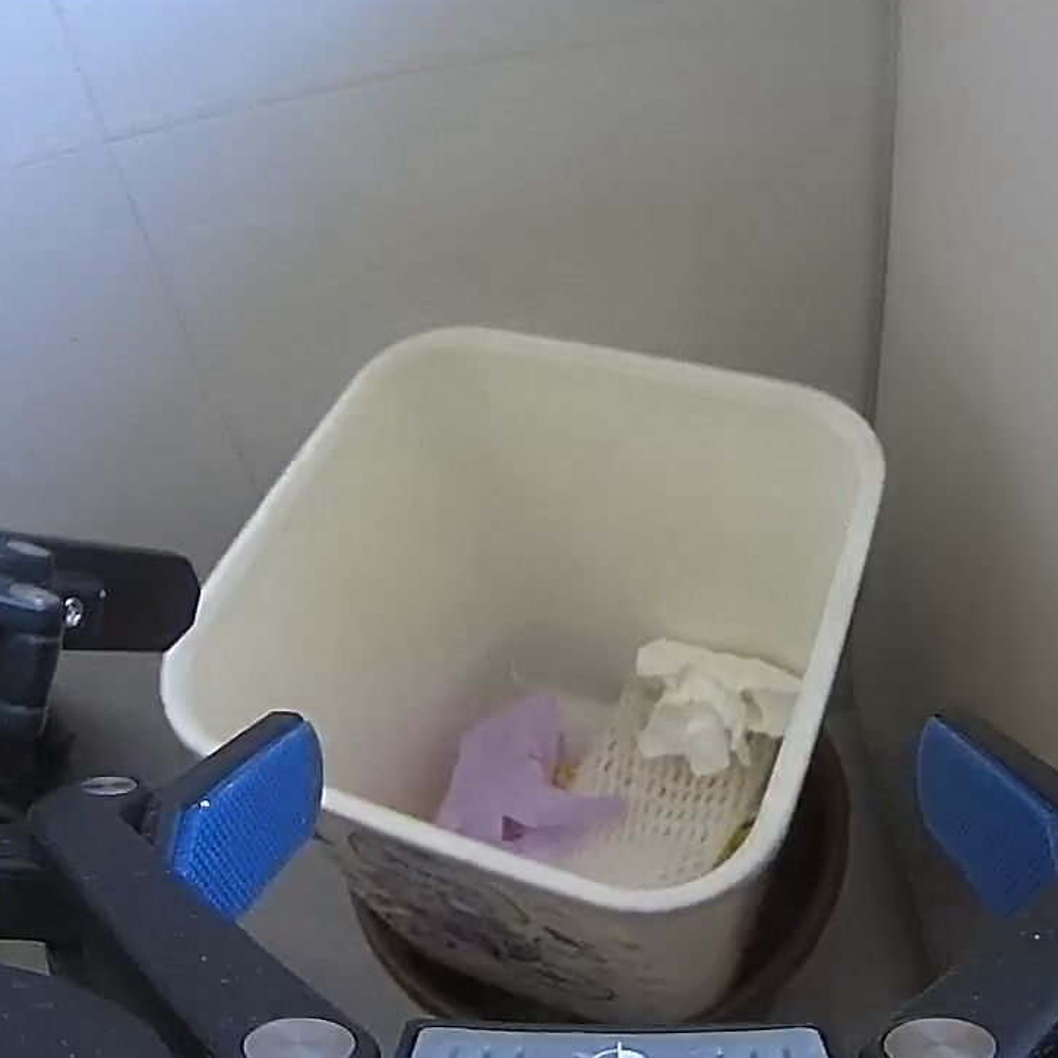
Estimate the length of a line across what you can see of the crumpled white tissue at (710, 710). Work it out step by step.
True size ≈ 6.0 cm
Opposite edges: (696, 777), (723, 651)
Size in pixels = √((723 - 696)² + (777 - 651)²) = 129 px
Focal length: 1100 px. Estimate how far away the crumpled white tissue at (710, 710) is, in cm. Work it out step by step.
Depth = focal length · true size / size in pixels = 1100 · 6.0 / 129 = 51.2 cm
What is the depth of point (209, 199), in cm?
45.7
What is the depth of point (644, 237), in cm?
50.9
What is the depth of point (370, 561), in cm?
44.5
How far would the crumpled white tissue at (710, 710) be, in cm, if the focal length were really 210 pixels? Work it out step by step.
Depth = focal length · true size / size in pixels = 210 · 6.0 / 129 = 9.8 cm
